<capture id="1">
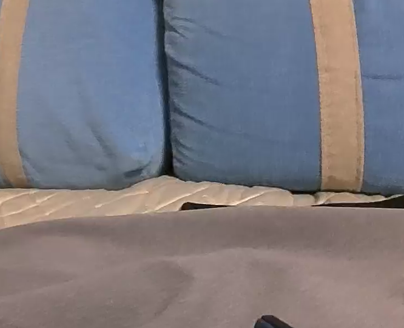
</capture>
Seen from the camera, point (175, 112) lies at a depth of 471 mm.
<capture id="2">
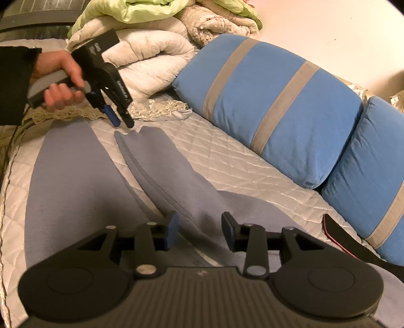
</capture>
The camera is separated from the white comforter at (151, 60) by 548 mm.
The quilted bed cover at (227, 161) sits 418 mm from the camera.
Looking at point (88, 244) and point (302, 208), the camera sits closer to point (88, 244).
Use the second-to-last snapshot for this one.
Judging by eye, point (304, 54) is 409 mm from the camera.
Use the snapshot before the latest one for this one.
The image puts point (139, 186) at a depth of 465 mm.
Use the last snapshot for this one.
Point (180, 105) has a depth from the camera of 610 mm.
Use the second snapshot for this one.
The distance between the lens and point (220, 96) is 546 mm.
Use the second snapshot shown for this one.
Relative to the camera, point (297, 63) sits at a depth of 429 mm.
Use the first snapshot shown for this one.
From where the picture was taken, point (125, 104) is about 470 mm away.
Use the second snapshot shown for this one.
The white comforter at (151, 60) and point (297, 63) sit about 474 mm from each other.
